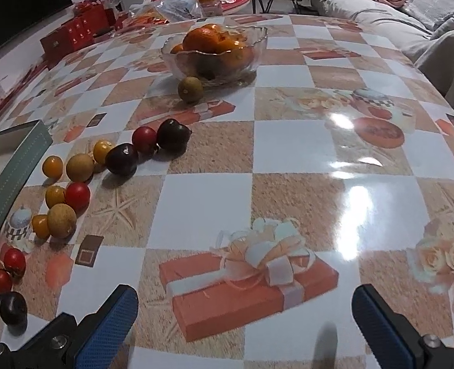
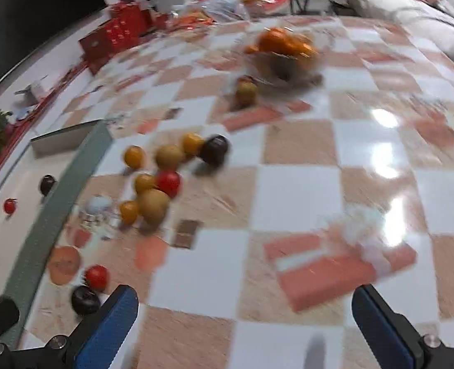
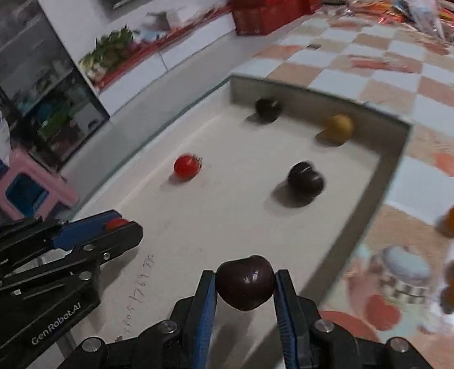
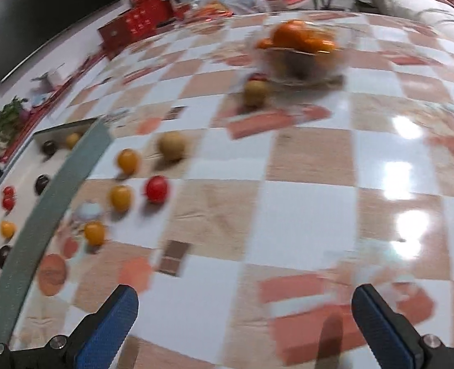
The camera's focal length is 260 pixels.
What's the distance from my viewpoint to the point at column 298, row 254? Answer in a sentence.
The depth is 5.6 in.
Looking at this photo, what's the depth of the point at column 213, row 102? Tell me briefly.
Maybe 10.6 in.
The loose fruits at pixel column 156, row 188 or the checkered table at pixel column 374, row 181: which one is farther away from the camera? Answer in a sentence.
The more distant is the loose fruits.
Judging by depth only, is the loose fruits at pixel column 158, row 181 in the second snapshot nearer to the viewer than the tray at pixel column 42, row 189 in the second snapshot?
Yes.
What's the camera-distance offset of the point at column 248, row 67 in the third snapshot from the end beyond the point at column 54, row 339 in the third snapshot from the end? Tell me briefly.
By about 8.6 in.
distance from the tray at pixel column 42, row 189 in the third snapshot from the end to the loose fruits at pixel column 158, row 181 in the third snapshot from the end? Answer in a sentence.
They're about 6.9 in apart.
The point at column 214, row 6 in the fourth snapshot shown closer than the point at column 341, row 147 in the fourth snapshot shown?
No.
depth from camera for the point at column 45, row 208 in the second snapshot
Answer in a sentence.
That's 8.1 in.
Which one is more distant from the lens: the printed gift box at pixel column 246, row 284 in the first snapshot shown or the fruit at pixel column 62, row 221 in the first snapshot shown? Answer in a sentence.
The fruit is further away.
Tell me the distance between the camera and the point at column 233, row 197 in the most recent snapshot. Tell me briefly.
About 7.1 in from the camera.
